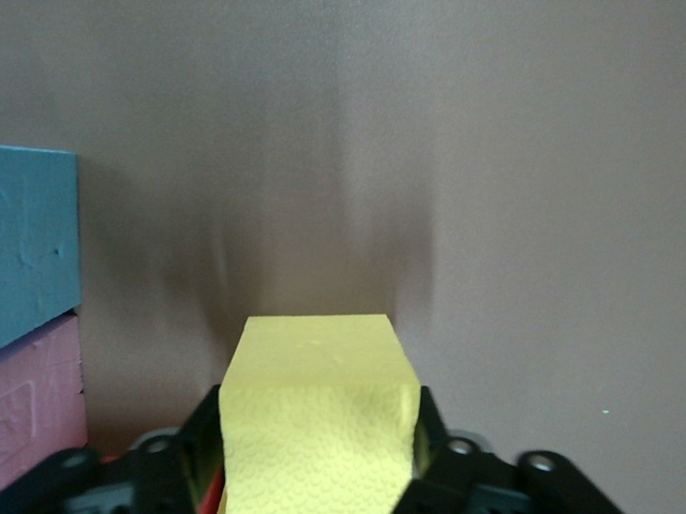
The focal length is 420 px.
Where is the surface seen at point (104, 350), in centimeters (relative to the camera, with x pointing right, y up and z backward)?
(-10.2, -3.8, -17.5)

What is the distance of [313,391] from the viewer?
125mm

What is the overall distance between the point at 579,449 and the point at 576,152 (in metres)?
0.14

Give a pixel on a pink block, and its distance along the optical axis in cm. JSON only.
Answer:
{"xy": [38, 397], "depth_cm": 14.9}

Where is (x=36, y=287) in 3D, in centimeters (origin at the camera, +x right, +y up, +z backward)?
(-10.6, -0.9, -14.2)

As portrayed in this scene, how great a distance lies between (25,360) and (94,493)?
0.07m

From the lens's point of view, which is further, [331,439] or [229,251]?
[229,251]

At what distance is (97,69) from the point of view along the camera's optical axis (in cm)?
15.3

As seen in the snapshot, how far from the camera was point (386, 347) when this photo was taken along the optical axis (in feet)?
0.49

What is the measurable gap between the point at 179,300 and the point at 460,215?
0.402 ft

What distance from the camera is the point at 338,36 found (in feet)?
0.52

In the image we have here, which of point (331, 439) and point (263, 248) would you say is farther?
point (263, 248)

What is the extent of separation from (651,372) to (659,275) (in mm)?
48

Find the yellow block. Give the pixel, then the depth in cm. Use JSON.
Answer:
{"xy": [317, 429], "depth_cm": 12.8}

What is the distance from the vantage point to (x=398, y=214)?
17.2 cm

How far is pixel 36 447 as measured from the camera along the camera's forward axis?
15.1cm

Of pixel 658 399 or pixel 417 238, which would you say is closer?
pixel 417 238

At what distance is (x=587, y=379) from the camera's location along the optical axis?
7.71 inches

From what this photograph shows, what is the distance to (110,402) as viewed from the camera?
0.589 feet
